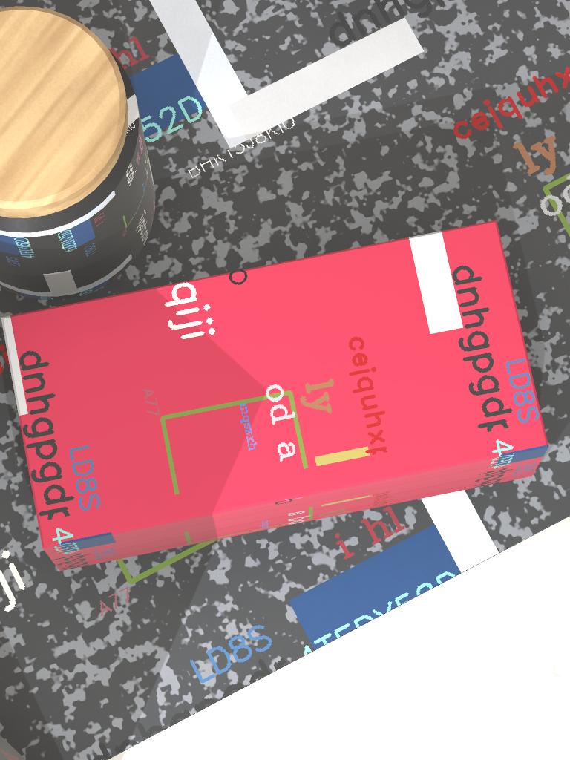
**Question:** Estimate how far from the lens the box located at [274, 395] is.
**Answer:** 81.8 cm.

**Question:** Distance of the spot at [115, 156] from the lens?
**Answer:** 78.4 cm.

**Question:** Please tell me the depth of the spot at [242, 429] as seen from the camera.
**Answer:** 81.5 cm.

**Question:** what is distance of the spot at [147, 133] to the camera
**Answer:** 90.4 cm.

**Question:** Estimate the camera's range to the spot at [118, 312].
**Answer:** 82.4 cm.

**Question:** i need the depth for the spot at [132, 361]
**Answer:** 82.1 cm.

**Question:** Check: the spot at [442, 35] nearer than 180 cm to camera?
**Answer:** Yes.

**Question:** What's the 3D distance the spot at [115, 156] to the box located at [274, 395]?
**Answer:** 10.4 cm.

